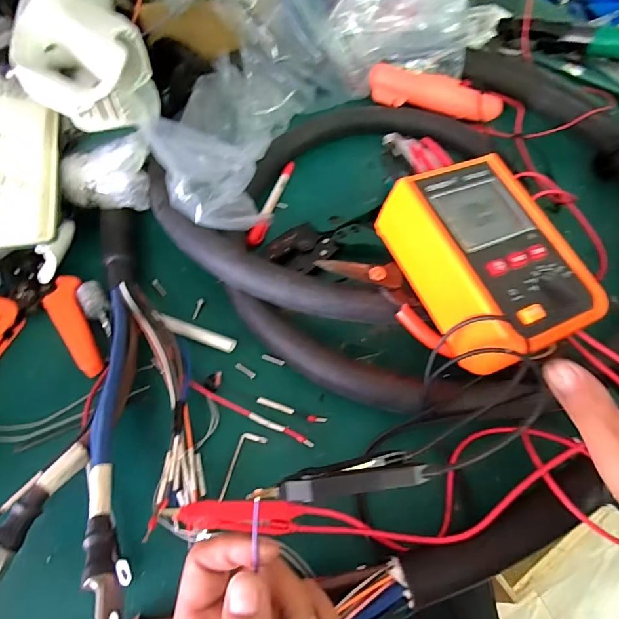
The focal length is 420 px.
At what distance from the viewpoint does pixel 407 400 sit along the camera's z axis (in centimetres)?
33.0

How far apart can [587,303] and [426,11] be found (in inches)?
17.70

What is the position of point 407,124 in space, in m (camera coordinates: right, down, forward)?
(0.126, -0.238, 0.539)

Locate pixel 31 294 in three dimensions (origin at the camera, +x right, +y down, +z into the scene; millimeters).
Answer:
(-263, -14, 397)

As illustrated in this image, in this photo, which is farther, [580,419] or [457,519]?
[457,519]

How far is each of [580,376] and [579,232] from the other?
0.310m

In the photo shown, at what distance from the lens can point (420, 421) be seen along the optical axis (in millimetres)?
329

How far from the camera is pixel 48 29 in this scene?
413 mm

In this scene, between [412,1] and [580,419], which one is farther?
[412,1]

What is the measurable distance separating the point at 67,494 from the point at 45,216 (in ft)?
0.807

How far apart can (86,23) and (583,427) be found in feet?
1.644

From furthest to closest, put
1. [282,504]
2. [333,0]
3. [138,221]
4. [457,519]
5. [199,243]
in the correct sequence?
[333,0] → [138,221] → [199,243] → [457,519] → [282,504]

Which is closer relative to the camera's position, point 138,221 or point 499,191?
point 499,191

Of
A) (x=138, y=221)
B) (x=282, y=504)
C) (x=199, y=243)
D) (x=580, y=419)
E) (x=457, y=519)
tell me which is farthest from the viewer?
(x=138, y=221)

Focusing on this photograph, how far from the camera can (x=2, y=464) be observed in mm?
324

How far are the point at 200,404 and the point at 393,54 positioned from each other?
537 millimetres

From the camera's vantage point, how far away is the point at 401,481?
0.207m

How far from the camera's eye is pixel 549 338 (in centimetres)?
28.2

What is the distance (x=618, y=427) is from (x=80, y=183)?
47.2 cm

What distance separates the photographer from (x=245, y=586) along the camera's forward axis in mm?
198

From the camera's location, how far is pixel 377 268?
354 millimetres

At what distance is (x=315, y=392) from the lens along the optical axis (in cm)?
36.2

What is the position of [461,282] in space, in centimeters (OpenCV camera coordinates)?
(10.8, -1.9, 29.8)
